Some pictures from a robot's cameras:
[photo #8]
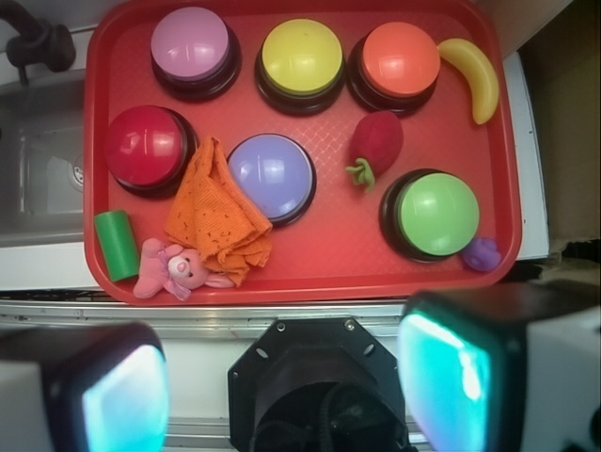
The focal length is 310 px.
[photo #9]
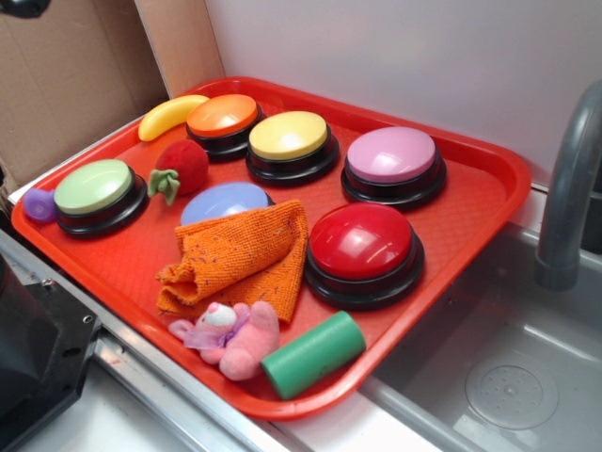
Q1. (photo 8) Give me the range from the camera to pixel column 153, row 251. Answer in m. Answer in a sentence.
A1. The distance between the lens and pixel column 153, row 251 is 0.277 m.

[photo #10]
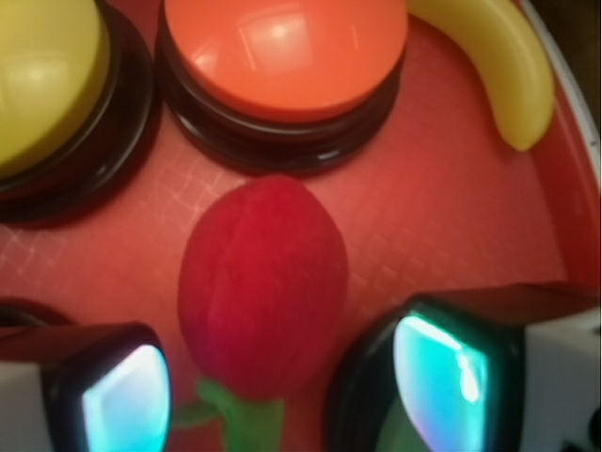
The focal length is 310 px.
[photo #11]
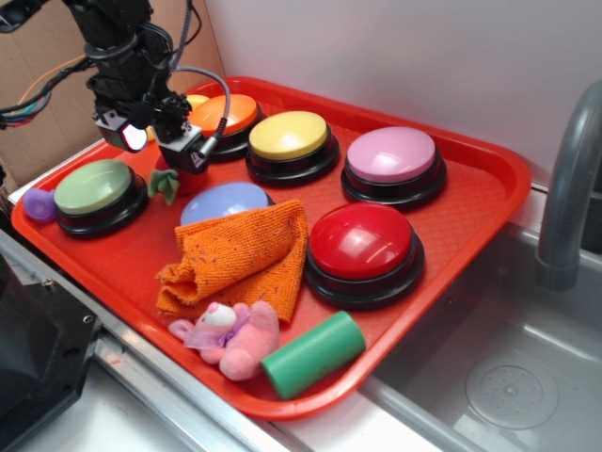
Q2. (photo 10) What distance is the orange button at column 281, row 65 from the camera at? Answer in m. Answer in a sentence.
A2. From where the picture was taken, the orange button at column 281, row 65 is about 0.082 m away.

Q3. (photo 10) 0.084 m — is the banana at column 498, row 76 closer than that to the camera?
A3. No

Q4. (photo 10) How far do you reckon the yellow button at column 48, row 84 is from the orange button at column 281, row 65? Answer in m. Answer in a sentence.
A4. The estimated distance from the orange button at column 281, row 65 to the yellow button at column 48, row 84 is 0.061 m.

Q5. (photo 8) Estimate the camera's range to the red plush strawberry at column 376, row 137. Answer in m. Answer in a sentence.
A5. Relative to the camera, the red plush strawberry at column 376, row 137 sits at a depth of 0.257 m.

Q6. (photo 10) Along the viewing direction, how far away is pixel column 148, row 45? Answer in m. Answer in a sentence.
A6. From the lens, pixel column 148, row 45 is about 0.107 m away.

